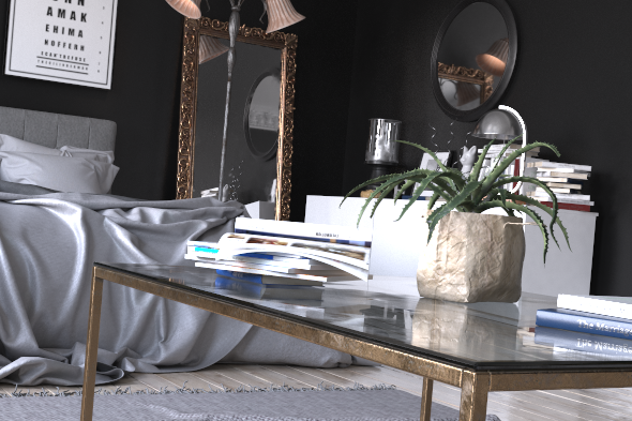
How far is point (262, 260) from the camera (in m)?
2.137
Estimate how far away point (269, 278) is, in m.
2.167
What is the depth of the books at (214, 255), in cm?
216.2
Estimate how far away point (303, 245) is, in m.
2.051
